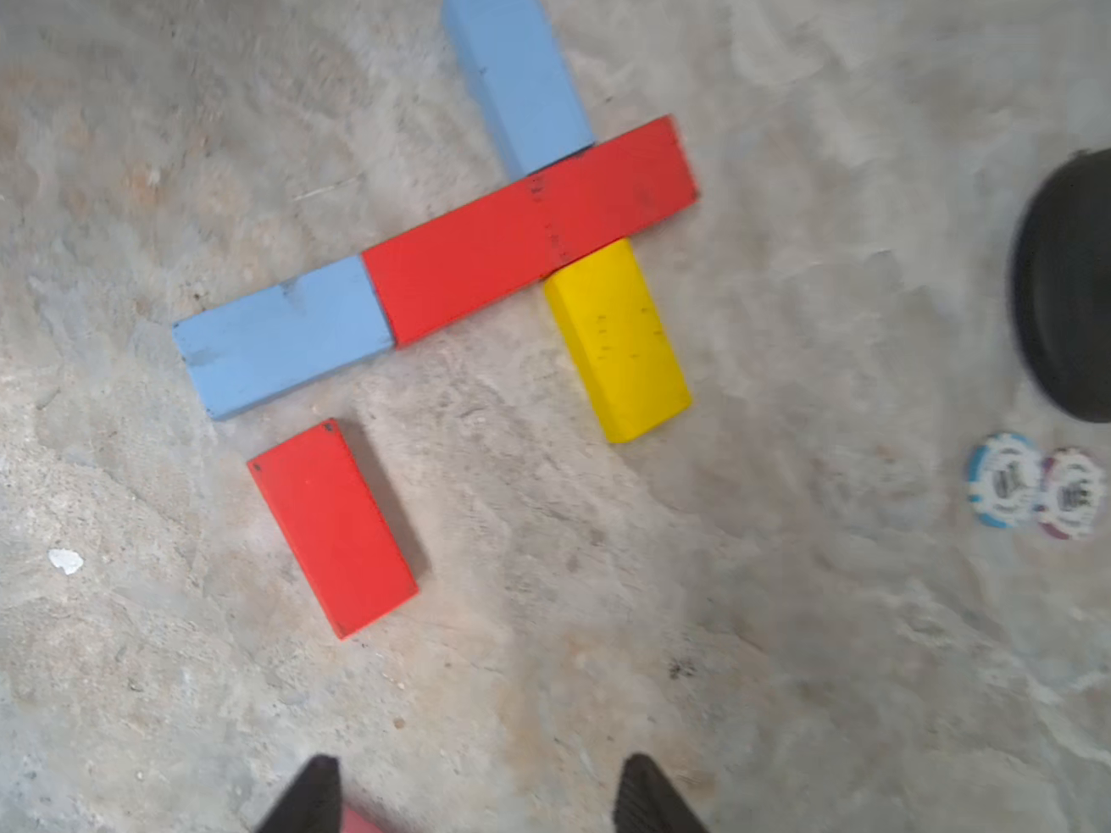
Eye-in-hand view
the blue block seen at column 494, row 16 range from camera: 18.8 cm
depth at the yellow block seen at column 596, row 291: 19.8 cm
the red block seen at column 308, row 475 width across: 2.8 cm
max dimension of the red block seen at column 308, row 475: 5.9 cm
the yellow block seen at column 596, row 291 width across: 3.3 cm
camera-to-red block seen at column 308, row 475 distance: 17.7 cm
